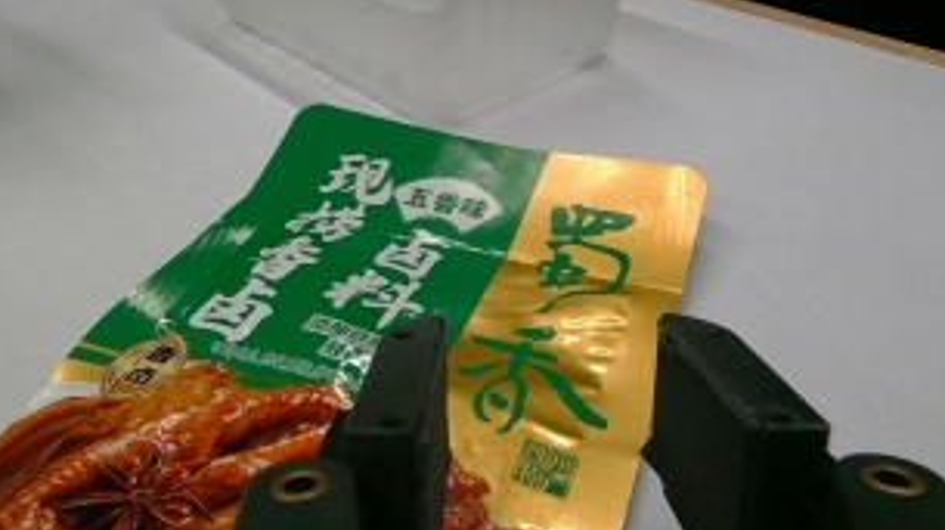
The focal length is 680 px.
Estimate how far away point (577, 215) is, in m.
0.23
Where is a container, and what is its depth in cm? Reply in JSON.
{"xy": [444, 29], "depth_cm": 26.8}
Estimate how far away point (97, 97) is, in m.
0.33
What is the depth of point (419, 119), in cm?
30.7
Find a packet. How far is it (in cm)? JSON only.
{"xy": [401, 221], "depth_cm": 24.0}
